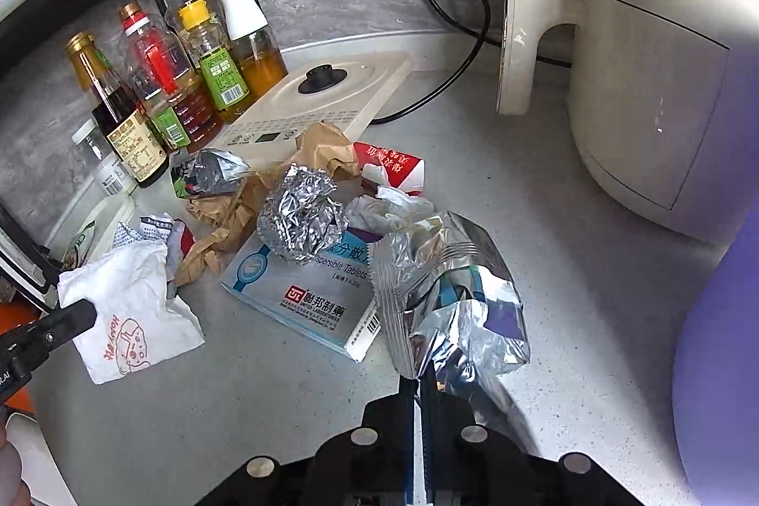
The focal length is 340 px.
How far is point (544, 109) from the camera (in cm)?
27.0
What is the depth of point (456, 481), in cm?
6.8
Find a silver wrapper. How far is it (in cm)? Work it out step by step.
Location: (302, 223)
Edge pixels: (277, 253), (332, 179)
Size in pixels = sqrt((332 - 277)^2 + (253 - 179)^2) = 92 px
Physical size: about 4.4 cm
Depth = focal length * physical size / size in pixels = 340 * 4.4 / 92 = 16.3 cm
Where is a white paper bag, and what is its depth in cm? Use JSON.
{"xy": [141, 329], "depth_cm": 14.9}
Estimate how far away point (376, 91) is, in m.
0.273
